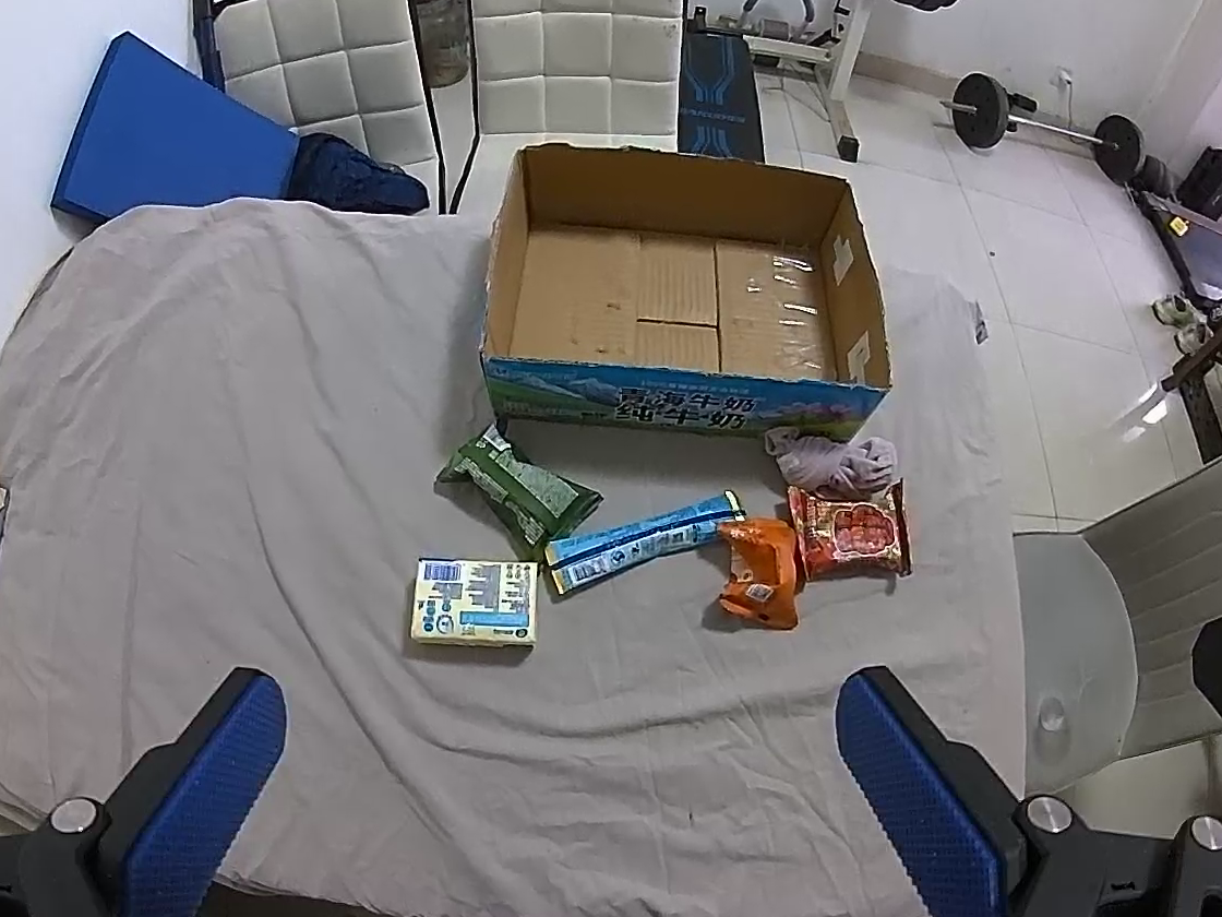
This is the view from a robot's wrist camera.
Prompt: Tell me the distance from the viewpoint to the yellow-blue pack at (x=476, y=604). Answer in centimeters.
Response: 43.2 cm.

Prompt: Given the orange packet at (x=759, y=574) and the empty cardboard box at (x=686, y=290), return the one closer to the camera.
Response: The orange packet.

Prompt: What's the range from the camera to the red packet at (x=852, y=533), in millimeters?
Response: 451 mm.

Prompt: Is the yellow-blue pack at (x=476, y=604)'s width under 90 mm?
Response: Yes.

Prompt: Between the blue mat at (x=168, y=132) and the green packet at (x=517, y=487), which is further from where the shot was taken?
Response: The blue mat.

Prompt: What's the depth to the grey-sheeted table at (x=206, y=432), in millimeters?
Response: 491 mm.

